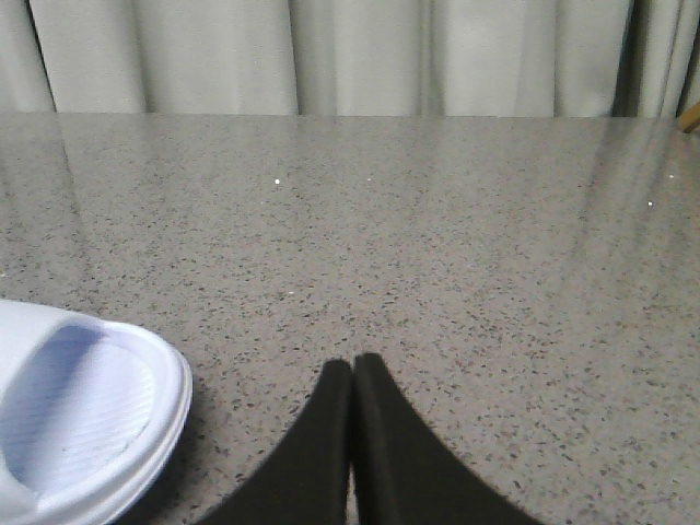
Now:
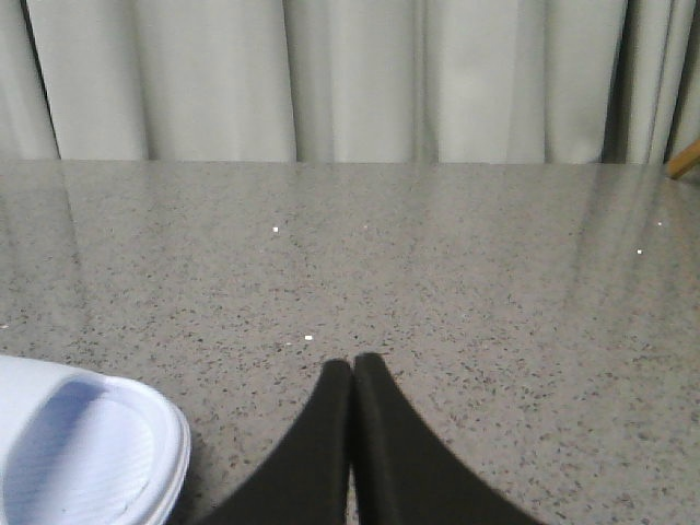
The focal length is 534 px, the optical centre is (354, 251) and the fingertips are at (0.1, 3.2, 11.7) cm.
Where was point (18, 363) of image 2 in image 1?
[15, 310]
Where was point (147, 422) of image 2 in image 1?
[147, 366]
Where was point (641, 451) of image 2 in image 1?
[650, 396]
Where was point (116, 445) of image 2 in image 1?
[117, 388]
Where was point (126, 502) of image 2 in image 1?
[126, 441]
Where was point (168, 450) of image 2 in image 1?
[169, 393]
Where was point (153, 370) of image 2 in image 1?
[154, 317]
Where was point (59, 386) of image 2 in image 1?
[57, 330]
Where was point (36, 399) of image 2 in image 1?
[33, 344]
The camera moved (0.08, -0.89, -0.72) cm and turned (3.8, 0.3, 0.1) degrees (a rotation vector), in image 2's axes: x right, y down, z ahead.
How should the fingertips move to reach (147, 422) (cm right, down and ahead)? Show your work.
Same point in image 1: (147, 366)
Lens distortion: small, but there's too little parallax to triangulate reliably
Estimated depth ≈ 20.1 cm
Right of the camera = (x − centre x) × depth / focal length = (147 − 354) × 20.1 / 534 = -7.8 cm
Down from the camera = (y − centre y) × depth / focal length = (422 − 251) × 20.1 / 534 = 6.4 cm
From the fingertips = (right, down, depth) − fingertips = (-7.8, 6.4, 20.1) − (0.1, 3.2, 11.7) = (-7.9, 3.2, 8.4) cm
Between the fingers? no
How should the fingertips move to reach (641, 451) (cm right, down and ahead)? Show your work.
Same point in image 1: (650, 396)
Lens distortion: small, but there's too little parallax to triangulate reliably
Estimated depth ≈ 22.1 cm
Right of the camera ≈ 11.7 cm
Down from the camera ≈ 8.2 cm
From the fingertips = (right, down, depth) − fingertips = (11.7, 8.2, 22.1) − (0.1, 3.2, 11.7) = (11.6, 5.0, 10.4) cm
Between the fingers? no
